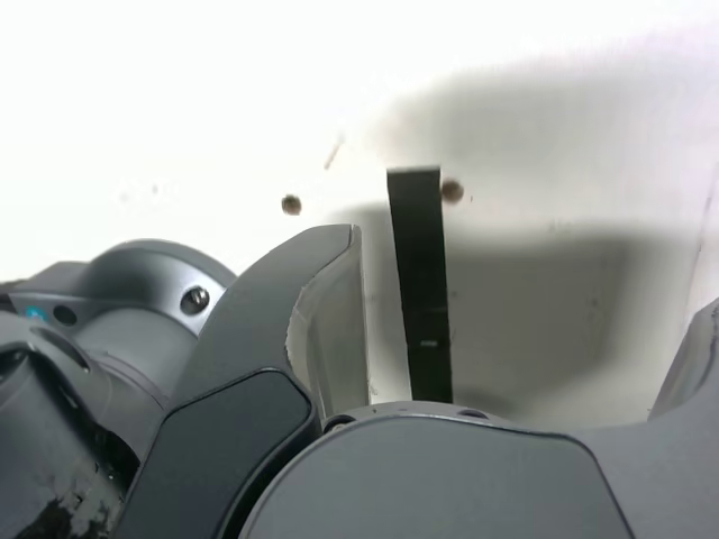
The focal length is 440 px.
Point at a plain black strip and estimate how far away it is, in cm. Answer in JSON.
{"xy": [416, 199], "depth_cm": 17.0}
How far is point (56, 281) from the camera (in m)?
0.201
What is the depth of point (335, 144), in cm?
16.5
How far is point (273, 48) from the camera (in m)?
0.153
